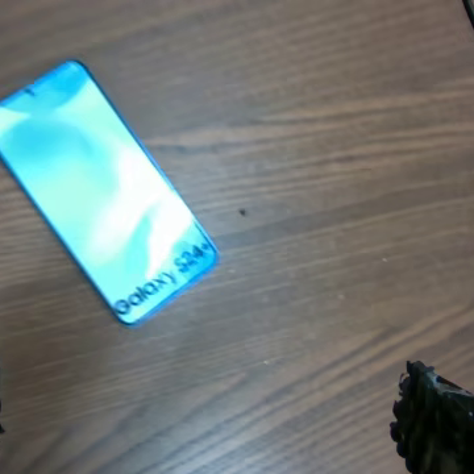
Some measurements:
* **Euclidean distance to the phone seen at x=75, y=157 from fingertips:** 20.1 centimetres.
